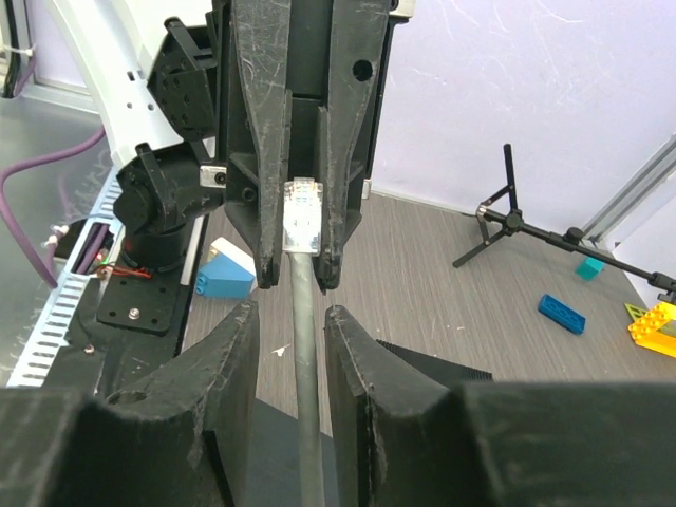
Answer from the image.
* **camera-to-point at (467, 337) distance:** 58.4 cm
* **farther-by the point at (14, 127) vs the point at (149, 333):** 13.0 cm
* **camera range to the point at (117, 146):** 38.2 cm
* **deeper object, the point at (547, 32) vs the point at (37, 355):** the point at (547, 32)
